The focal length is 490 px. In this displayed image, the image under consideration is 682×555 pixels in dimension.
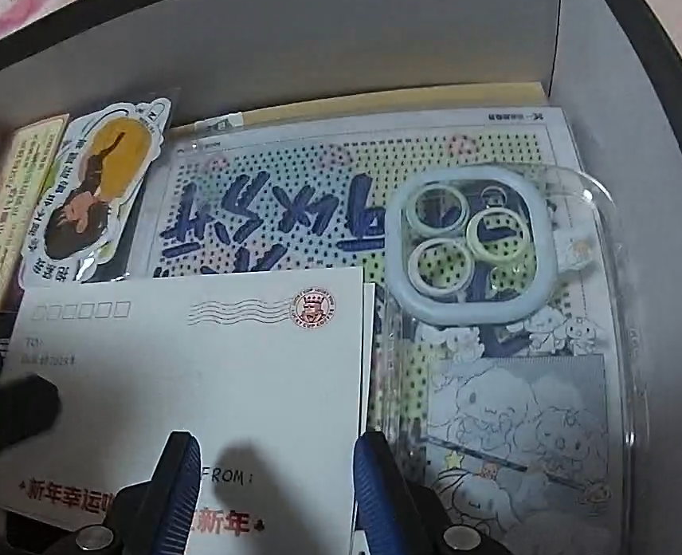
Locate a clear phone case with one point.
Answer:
[511, 347]

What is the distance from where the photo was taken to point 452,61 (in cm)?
18.9

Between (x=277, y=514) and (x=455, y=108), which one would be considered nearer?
(x=277, y=514)

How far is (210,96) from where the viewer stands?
207mm

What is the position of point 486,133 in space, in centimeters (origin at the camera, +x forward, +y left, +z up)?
(16.9, -5.4, 5.3)

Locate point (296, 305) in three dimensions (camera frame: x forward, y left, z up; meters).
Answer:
(0.149, 0.013, -0.008)

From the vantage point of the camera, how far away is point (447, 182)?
0.150 meters

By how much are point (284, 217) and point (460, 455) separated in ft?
0.319

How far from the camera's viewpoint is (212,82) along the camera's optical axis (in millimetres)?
200

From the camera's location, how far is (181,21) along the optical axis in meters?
0.170

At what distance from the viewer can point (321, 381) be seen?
135mm

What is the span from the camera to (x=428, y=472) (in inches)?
4.62

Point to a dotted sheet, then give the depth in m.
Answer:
[280, 203], 0.172 m

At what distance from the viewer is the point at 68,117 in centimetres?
21.4

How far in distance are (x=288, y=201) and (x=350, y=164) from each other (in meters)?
0.026

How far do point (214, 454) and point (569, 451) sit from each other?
0.321 ft

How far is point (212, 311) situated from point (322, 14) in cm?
11.8

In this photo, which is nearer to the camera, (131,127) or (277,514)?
(277,514)
